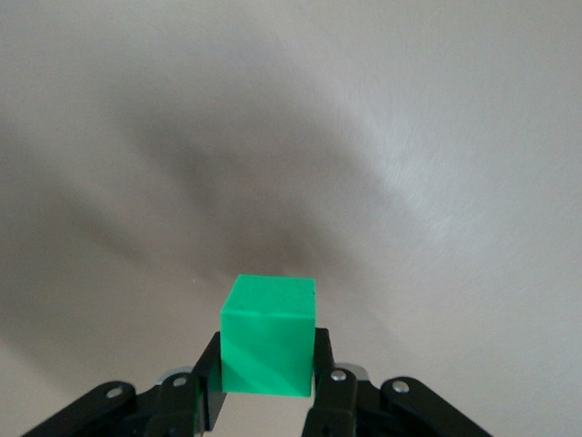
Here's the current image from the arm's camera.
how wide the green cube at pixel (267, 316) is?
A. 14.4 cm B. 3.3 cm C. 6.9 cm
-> B
